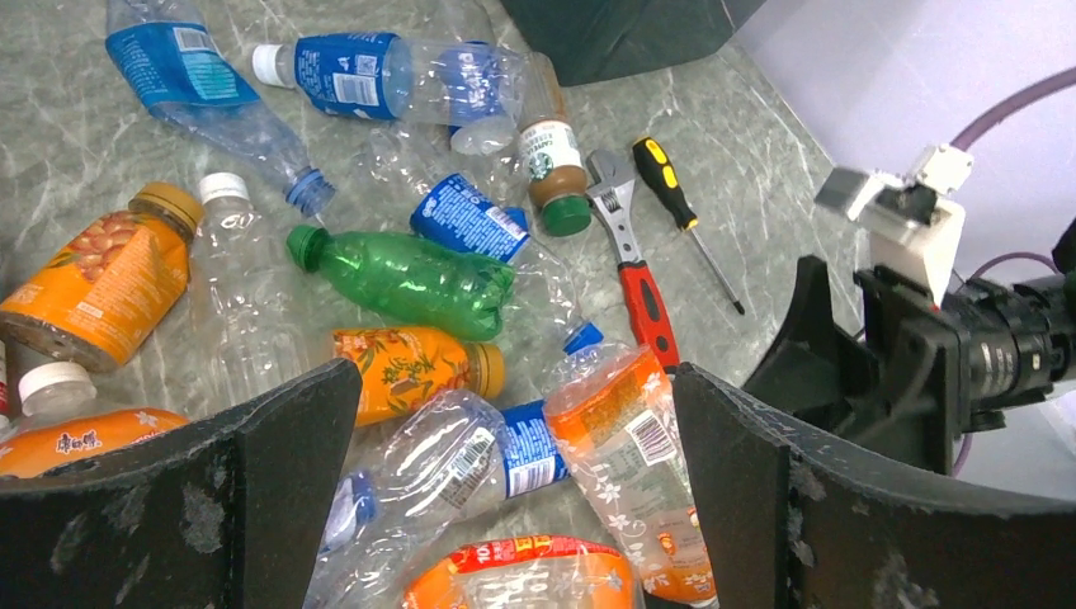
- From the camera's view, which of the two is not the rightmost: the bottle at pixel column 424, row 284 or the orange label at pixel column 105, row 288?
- the orange label
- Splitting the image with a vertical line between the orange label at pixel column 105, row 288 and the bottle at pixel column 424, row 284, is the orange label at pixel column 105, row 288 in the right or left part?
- left
